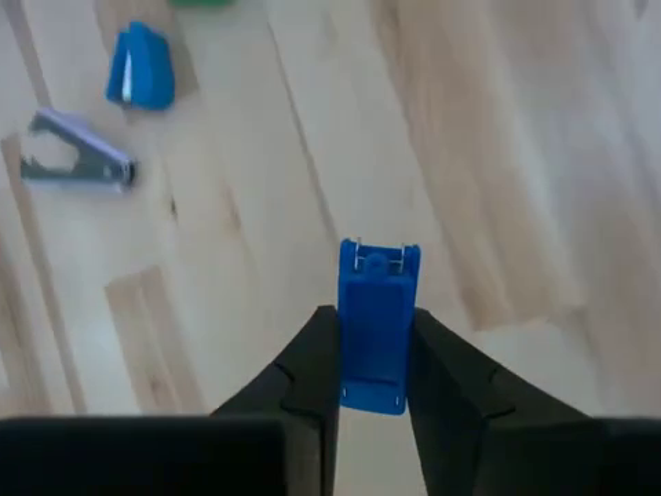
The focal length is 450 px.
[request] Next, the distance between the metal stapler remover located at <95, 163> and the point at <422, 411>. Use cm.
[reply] Around 20.9 centimetres
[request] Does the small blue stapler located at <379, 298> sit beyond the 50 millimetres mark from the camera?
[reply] Yep
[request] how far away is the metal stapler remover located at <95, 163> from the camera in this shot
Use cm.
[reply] Around 22.5 centimetres
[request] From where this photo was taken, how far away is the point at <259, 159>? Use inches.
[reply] Around 8.3 inches
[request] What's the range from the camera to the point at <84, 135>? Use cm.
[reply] Around 22.3 centimetres
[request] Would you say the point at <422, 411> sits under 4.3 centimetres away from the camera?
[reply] Nope
